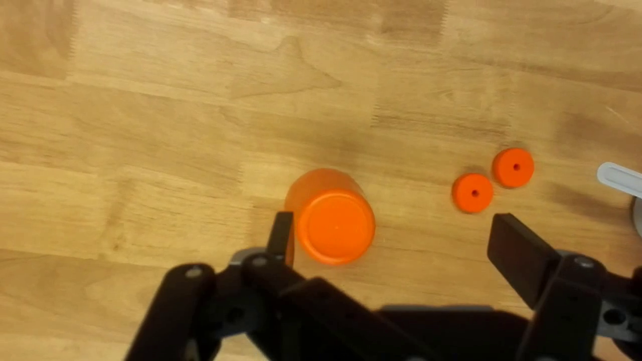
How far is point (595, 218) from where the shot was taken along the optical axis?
14.58 inches

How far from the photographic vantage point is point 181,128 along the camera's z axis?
1.074 ft

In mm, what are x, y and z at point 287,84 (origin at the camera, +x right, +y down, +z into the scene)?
(-32, -88, 332)

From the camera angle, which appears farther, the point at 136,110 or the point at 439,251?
the point at 439,251

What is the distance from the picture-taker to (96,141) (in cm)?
32.2

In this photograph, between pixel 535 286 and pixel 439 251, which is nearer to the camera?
pixel 535 286

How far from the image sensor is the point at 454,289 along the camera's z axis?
1.192ft

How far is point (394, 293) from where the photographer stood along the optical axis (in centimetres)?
35.8

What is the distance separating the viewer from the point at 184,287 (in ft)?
0.330

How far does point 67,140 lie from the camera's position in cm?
32.0

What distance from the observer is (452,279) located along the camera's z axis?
0.362 meters

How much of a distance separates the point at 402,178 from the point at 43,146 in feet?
1.047

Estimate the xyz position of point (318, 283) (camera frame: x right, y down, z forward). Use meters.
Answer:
(-0.001, 0.027, 0.096)

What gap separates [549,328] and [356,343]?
1.66 inches

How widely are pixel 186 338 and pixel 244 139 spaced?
263 mm

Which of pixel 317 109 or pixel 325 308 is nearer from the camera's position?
pixel 325 308

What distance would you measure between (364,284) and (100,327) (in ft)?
0.809

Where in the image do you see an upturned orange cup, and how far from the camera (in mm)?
(336, 227), 262 mm
